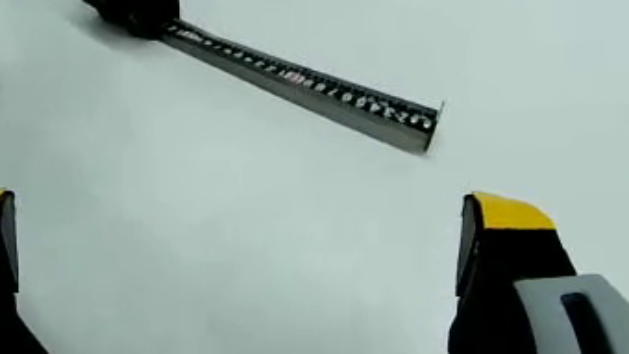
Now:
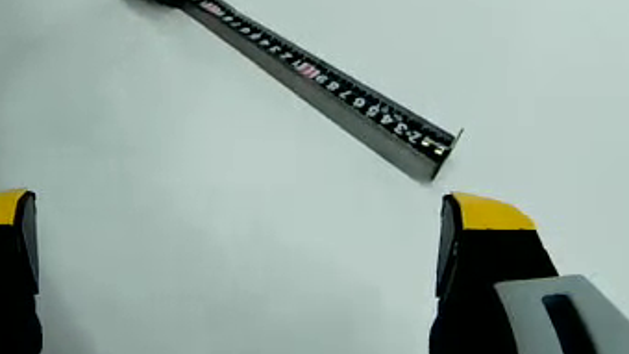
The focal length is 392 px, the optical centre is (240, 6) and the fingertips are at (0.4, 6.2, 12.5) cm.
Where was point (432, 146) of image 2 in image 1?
[420, 122]
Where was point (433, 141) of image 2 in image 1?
[420, 117]
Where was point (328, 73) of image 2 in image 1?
[313, 77]
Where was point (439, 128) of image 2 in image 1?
[422, 106]
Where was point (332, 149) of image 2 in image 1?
[326, 141]
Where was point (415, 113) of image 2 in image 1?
[398, 98]
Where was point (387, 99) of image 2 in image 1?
[371, 90]
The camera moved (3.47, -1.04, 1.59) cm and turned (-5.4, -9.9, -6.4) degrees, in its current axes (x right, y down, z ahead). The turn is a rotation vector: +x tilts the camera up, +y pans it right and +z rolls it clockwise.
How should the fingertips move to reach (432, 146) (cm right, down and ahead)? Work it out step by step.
Match in image 1: (420, 122)
Lens distortion: too large to triangulate
Depth ≈ 18.3 cm
Right of the camera ≈ 10.3 cm
Down from the camera ≈ 7.5 cm
From the fingertips = (right, down, depth) − fingertips = (10.3, 7.5, 18.3) − (0.4, 6.2, 12.5) = (9.9, 1.3, 5.8) cm
If I closed now, would that point be between the fingertips? no
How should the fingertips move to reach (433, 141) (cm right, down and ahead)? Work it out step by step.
Match in image 1: (420, 117)
Lens distortion: too large to triangulate
Depth ≈ 18.6 cm
Right of the camera ≈ 10.5 cm
Down from the camera ≈ 7.4 cm
From the fingertips = (right, down, depth) − fingertips = (10.5, 7.4, 18.6) − (0.4, 6.2, 12.5) = (10.1, 1.2, 6.1) cm
If I closed now, would that point be between the fingertips? no
